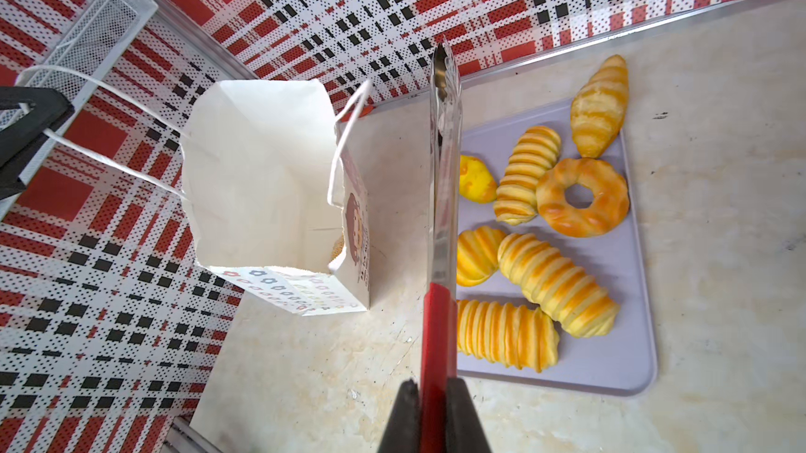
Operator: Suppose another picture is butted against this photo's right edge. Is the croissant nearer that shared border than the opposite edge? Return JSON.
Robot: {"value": "yes"}
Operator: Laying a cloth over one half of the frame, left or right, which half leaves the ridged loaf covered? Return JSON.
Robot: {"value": "right"}
